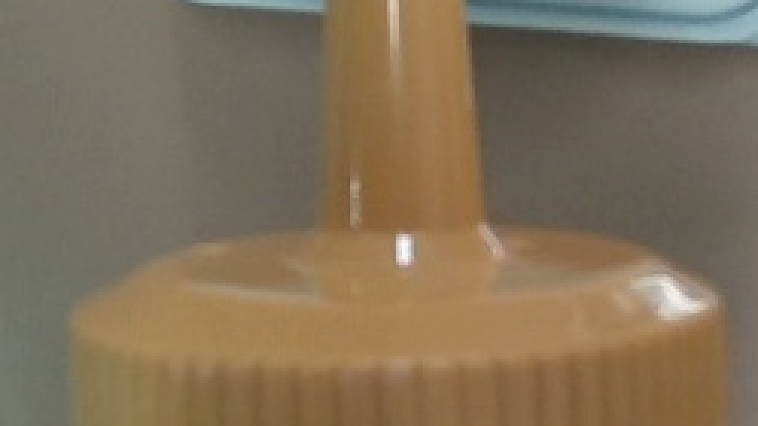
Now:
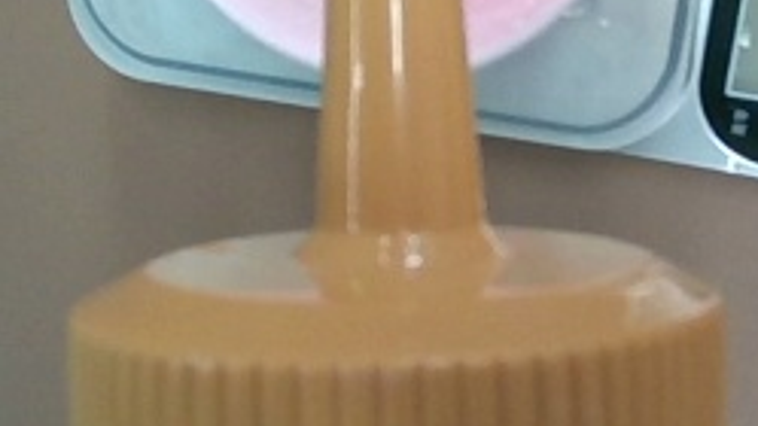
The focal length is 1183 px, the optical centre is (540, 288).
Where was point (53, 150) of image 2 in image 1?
[120, 89]
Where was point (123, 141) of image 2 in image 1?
[193, 73]
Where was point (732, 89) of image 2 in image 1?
out of view
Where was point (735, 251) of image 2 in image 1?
out of view
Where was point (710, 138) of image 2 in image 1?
out of view
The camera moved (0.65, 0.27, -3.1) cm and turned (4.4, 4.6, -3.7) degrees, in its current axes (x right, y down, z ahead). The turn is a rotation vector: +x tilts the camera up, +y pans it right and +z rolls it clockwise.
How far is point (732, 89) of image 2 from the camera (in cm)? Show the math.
In image 1: out of view, so can't triangulate
Estimated depth ≈ 26.4 cm
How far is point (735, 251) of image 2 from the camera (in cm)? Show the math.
In image 1: out of view, so can't triangulate
Estimated depth ≈ 29.8 cm
